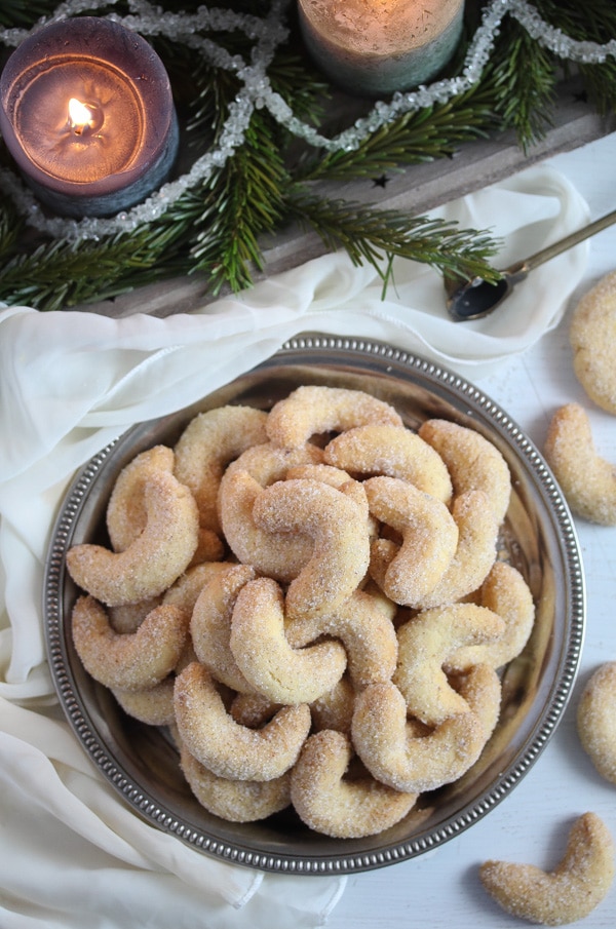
> Depth estimate for the sugar-coated crescent cookie at (324, 414), please. [mm] Roughly is fine.
626 mm
> Tell me the distance between the sugar-coated crescent cookie at (324, 414) and the pile of crescent cookies at (309, 604). [mm] Roughly is fine.
98 mm
> Set the gripper width for the pile of crescent cookies at (309, 604): how wide is it, in mm? Roughly is fine.
197 mm
> What's the actual width across the vanilla crescent cookie at (326, 539), in mm? Roughly is fine.
42 mm
> 200 mm of clearance, enough for the silver serving dish? Write 1 for yes and 0 for no.
0
> What's your best estimate of how long the sugar-coated crescent cookie at (324, 414) is, in mm? Roughly is fine.
58 mm
> What's the depth of the silver serving dish in this frame, in mm? Roughly is fine.
639 mm
